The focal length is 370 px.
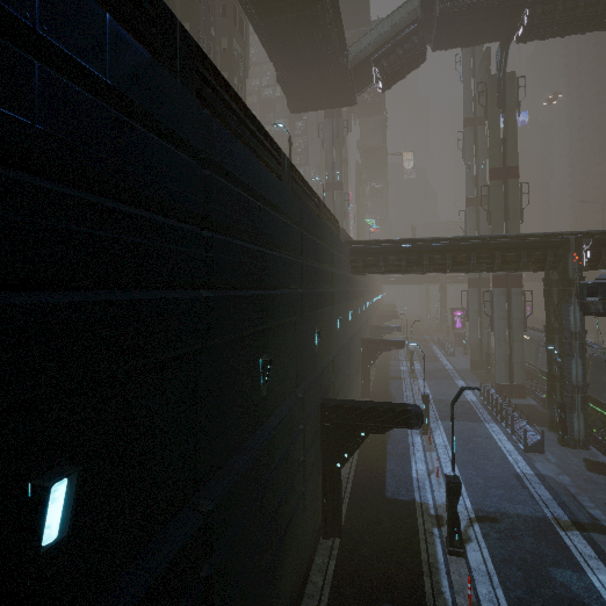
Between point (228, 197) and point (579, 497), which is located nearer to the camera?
point (228, 197)

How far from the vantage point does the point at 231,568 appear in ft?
21.2

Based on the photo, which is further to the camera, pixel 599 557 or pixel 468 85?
pixel 468 85

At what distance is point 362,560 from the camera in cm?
1320

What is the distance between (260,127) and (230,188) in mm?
3836

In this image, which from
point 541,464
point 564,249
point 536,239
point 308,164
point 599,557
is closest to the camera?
point 599,557

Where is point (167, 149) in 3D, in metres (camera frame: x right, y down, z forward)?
(-1.68, -1.92, 4.45)

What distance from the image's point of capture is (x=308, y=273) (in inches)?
480

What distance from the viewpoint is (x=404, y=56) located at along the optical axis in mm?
27675

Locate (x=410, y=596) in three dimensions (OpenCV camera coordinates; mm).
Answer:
(3165, 8641, 11737)

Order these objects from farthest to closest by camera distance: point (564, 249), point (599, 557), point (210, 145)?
point (564, 249) > point (599, 557) > point (210, 145)

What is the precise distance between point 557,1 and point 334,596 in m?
36.5

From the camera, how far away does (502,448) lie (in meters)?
21.9

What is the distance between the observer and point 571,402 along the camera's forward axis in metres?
21.7

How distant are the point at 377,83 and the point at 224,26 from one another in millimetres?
13740

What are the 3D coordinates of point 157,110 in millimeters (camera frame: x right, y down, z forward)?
(-1736, -2291, 4231)

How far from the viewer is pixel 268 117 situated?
6774 centimetres

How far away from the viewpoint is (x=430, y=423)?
2607 centimetres

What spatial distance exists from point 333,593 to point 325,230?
40.4 ft

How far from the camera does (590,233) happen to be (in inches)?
834

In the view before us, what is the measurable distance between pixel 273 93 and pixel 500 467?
6590cm

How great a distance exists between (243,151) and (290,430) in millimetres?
7055

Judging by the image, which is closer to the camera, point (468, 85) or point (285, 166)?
point (285, 166)
